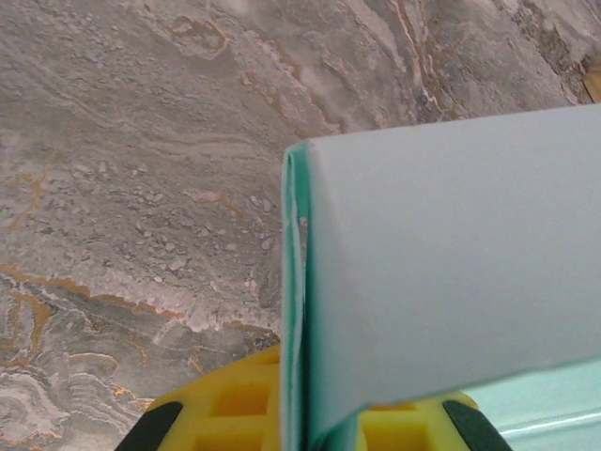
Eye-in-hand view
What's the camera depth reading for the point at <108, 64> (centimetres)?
13.7 centimeters
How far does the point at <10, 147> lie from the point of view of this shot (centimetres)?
12.5 centimeters
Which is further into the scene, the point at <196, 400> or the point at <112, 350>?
the point at <112, 350>
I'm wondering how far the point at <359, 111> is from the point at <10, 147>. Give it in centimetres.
14.4 centimeters
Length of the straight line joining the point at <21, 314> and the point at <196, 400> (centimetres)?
10.0 centimeters
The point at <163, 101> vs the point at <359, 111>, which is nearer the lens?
the point at <163, 101>
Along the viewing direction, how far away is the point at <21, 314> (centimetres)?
12.6 centimeters
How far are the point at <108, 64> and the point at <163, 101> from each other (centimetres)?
2.3 centimeters
